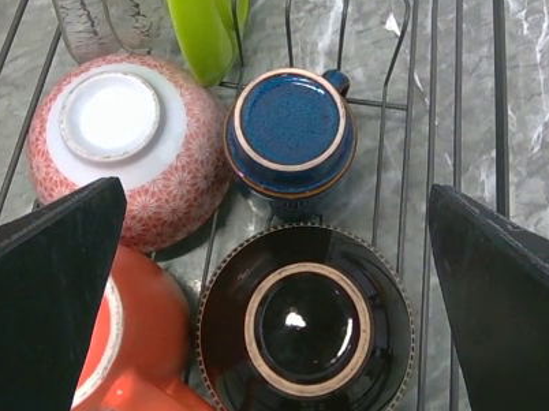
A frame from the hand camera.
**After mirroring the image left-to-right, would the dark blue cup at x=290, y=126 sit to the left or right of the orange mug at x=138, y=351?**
left

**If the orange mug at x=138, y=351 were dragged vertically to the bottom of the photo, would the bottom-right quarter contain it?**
no

